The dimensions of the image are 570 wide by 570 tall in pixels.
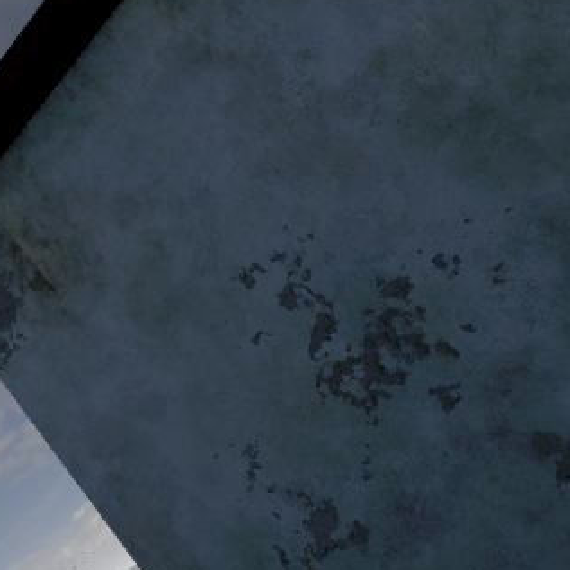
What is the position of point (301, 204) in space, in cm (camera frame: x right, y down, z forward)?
(4, -30, 225)

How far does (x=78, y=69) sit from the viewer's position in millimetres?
2514

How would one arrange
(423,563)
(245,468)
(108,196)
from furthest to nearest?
1. (108,196)
2. (245,468)
3. (423,563)

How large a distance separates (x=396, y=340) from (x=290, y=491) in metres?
0.68

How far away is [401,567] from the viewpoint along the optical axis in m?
2.05

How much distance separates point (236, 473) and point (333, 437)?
0.40 meters

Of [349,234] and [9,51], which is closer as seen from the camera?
[349,234]

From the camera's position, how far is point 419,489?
81.4 inches

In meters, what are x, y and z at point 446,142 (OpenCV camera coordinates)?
(0.54, -0.49, 2.16)

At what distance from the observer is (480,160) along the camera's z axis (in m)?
2.14

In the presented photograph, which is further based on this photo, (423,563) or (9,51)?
(9,51)

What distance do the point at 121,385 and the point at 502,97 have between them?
1757 millimetres

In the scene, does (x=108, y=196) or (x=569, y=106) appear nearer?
(x=569, y=106)

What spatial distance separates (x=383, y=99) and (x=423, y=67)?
0.54 feet

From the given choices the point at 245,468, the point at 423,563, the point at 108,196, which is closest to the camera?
the point at 423,563

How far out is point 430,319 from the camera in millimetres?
2116

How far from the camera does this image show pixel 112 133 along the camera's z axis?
2447 millimetres

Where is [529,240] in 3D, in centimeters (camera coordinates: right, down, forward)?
(78, -14, 208)

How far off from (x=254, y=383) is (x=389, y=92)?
3.85ft

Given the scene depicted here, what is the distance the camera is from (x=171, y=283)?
2327mm

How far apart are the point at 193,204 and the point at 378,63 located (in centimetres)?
85

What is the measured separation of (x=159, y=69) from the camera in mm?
2427

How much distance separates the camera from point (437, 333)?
6.91 ft
